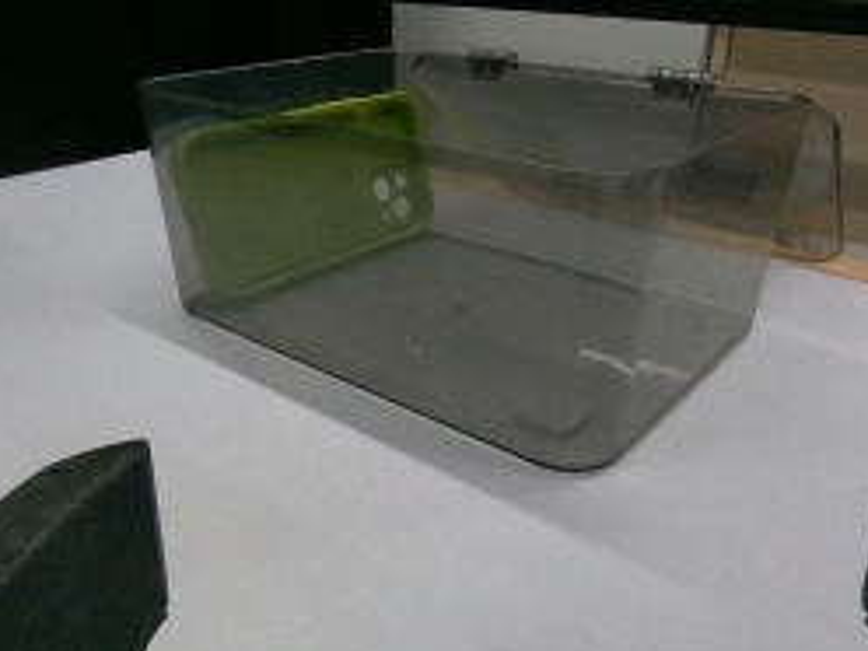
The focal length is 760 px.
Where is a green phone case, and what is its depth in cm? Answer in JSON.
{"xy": [302, 183], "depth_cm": 26.7}
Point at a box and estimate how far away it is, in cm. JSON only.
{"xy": [481, 225], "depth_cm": 22.7}
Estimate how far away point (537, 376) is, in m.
0.239
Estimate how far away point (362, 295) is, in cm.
27.3
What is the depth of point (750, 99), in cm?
32.1
